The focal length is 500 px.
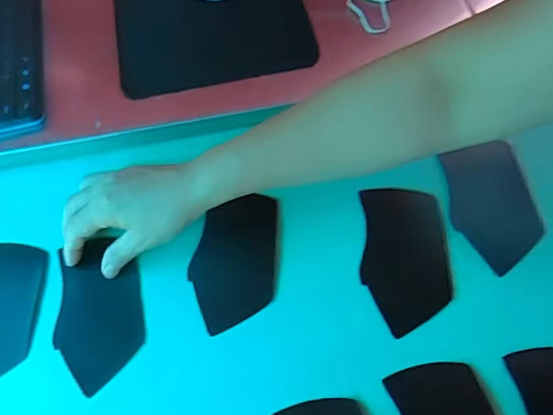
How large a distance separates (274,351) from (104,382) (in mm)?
143

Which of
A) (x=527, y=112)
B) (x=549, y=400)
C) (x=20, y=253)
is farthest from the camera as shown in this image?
(x=20, y=253)

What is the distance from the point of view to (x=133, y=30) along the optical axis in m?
0.581

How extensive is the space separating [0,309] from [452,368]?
388 mm

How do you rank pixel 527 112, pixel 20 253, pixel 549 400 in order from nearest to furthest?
pixel 527 112, pixel 549 400, pixel 20 253

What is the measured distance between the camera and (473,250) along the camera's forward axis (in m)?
0.459

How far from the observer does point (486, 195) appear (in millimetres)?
468

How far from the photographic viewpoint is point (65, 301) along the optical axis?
438 mm

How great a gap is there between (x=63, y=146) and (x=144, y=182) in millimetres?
141

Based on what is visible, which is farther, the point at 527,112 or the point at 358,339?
the point at 358,339

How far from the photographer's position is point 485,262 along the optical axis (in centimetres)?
45.5

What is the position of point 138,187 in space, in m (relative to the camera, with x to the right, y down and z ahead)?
(-0.114, -0.017, 0.402)

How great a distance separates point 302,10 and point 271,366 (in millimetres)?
394

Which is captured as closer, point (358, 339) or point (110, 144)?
point (358, 339)

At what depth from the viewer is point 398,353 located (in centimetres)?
42.5

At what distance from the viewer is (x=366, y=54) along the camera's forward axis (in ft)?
2.011

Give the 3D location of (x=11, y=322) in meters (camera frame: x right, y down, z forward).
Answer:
(-0.236, 0.102, 0.432)

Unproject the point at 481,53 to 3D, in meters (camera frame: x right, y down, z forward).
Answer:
(0.126, -0.096, 0.321)

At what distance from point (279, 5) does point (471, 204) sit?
303 millimetres

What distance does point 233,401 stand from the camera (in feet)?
1.342

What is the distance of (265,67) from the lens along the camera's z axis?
0.606 m

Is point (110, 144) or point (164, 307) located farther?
point (110, 144)

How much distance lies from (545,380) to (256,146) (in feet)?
0.934
